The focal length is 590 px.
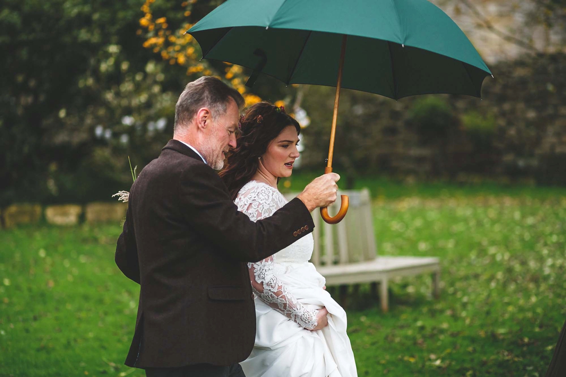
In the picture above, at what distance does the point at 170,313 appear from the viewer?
2.14 meters

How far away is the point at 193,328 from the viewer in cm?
214

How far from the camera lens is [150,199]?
7.03ft

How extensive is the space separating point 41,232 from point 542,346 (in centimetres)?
763

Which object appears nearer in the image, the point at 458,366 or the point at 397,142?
the point at 458,366

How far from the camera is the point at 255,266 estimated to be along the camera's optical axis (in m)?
2.64

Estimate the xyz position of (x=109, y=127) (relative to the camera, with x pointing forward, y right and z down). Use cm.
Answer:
(1001, -296, -105)

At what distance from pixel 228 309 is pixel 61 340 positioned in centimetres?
347

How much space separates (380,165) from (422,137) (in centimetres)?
138

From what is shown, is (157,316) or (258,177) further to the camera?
(258,177)

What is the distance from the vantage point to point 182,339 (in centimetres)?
213

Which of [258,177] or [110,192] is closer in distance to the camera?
[258,177]

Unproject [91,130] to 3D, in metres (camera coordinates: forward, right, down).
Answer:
(10.98, -3.59, -1.08)

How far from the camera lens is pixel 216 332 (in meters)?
2.18

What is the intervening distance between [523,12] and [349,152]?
24.8ft

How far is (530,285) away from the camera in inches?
268

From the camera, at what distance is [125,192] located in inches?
105

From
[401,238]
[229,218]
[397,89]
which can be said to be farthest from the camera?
[401,238]

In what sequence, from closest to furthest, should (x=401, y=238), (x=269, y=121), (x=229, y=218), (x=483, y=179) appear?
(x=229, y=218)
(x=269, y=121)
(x=401, y=238)
(x=483, y=179)

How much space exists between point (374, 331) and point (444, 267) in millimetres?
2862

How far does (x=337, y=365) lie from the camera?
2752 millimetres

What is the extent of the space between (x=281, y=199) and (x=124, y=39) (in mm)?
6070

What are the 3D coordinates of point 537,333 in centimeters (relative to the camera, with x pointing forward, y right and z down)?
(517, 225, 129)
